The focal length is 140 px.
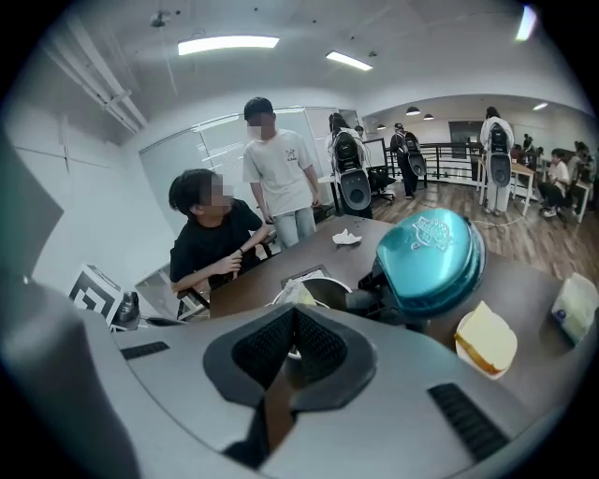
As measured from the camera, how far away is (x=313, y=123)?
264.2 centimetres

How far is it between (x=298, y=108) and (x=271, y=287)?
11.645ft

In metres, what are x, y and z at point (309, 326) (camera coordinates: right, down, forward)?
(0.008, 0.059, 0.086)

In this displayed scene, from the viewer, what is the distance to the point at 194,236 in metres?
0.582

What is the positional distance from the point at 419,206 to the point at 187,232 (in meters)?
2.899

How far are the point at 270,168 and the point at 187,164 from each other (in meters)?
1.929

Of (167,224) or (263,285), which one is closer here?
(263,285)

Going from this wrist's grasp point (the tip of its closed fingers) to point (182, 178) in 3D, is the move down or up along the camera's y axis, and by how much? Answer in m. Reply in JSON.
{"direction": "up", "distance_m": 0.296}

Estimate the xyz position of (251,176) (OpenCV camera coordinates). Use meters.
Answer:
(-0.316, -0.425, 0.887)

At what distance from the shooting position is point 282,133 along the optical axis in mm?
805

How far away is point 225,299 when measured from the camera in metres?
0.449

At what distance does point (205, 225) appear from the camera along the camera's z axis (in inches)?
24.06

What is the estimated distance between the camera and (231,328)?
6.4 cm

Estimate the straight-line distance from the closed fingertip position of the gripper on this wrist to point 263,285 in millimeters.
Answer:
383

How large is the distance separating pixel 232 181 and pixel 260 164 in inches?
66.75

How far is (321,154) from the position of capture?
115.09 inches

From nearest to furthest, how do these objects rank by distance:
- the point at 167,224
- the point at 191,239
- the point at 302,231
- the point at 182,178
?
the point at 182,178 → the point at 191,239 → the point at 302,231 → the point at 167,224

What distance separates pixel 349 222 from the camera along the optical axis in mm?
642

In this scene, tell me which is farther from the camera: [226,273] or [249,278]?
[226,273]

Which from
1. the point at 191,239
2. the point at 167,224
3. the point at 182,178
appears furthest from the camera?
the point at 167,224

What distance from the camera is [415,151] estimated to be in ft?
6.129

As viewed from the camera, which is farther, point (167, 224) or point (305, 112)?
point (305, 112)

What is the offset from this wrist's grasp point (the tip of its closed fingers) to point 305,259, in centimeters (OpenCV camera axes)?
(3.5, 2.3, 40.6)

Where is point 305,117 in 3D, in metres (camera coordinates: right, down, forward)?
(0.169, -2.659, 2.527)

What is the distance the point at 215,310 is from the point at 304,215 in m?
0.855

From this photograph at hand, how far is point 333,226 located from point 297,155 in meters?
0.600

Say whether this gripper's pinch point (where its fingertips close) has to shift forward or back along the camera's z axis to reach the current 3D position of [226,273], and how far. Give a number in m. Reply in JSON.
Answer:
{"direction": "forward", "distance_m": 0.522}
